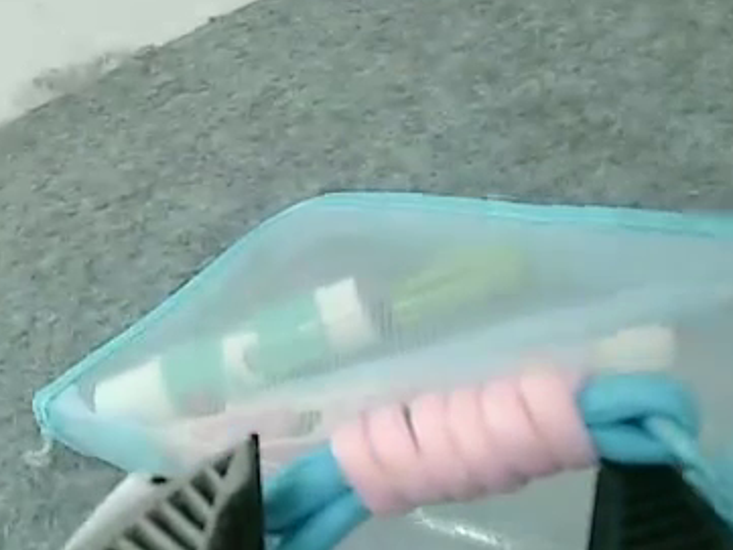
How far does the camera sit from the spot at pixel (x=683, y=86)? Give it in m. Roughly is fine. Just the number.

0.33

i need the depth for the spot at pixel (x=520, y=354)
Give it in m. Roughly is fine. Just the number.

0.24

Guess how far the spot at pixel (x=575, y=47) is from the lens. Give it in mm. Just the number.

369

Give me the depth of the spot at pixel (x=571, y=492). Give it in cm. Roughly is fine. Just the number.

23

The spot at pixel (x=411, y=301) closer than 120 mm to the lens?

nope

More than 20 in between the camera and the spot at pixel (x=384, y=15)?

nope

